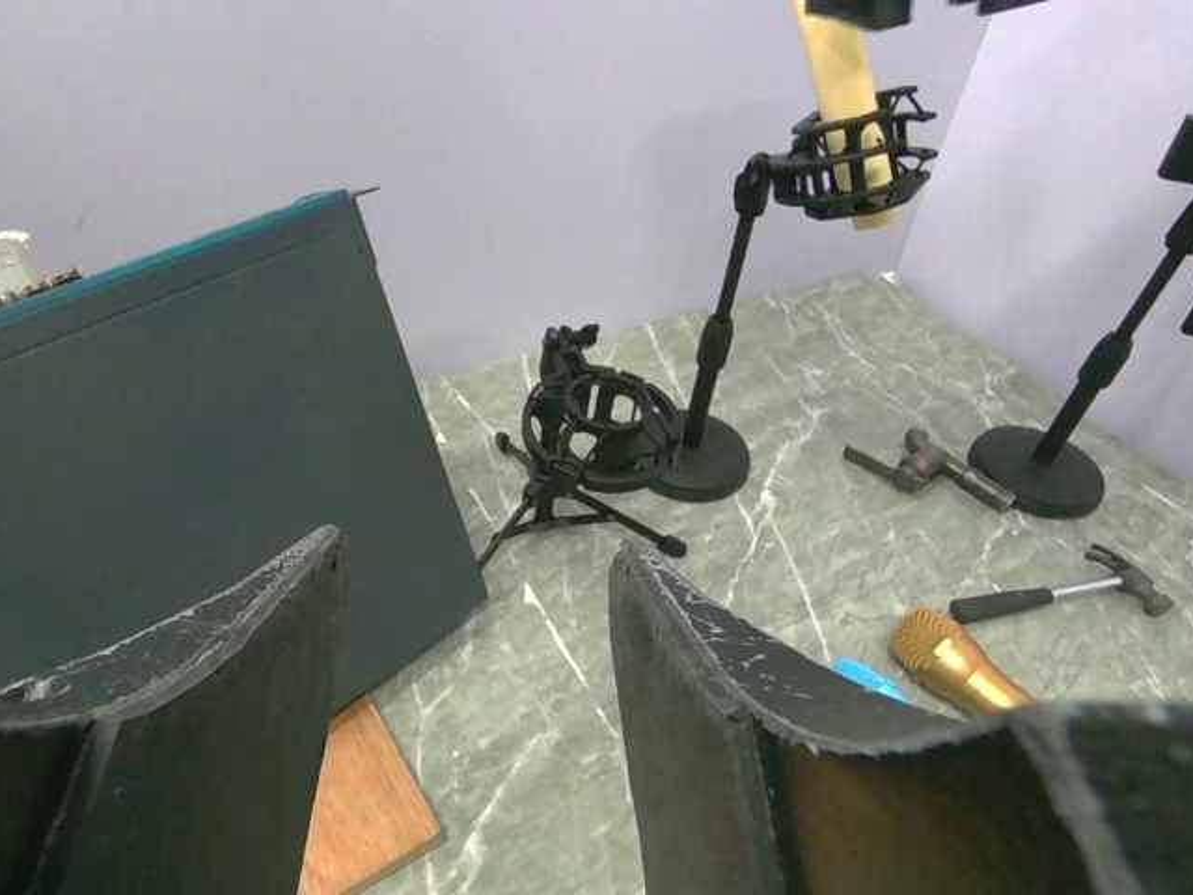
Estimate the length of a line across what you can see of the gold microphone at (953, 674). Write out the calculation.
True span ≈ 4.2 cm
Edge pixels: (935, 693), (979, 648)
Span in the image = √((979 - 935)² + (693 - 648)²) = 63 px
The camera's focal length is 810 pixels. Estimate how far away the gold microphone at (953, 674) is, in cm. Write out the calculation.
Depth = focal length · true span / span in the image = 810 · 4.2 / 63 = 54.0 cm
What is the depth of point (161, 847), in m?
0.069
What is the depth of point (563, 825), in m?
0.486
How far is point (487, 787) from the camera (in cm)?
50.2
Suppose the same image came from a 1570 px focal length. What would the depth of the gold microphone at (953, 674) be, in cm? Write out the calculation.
Depth = focal length · true span / span in the image = 1570 · 4.2 / 63 = 104.7 cm
